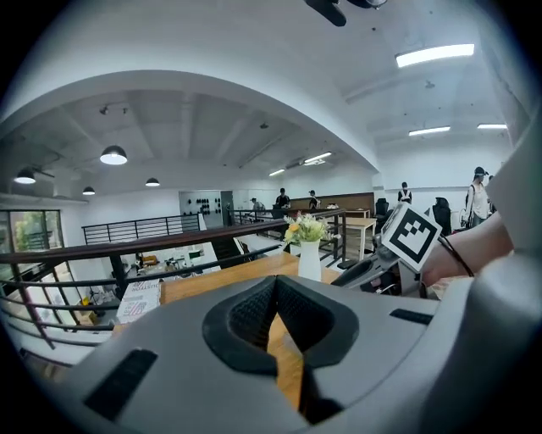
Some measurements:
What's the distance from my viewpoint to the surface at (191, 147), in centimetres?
414 cm.
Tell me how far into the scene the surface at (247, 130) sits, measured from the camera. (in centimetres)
366 cm.
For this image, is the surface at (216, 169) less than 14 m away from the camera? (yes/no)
Yes.
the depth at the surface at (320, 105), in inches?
60 in.
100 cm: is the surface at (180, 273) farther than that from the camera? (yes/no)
No.
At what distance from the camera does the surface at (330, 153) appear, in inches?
176 in.
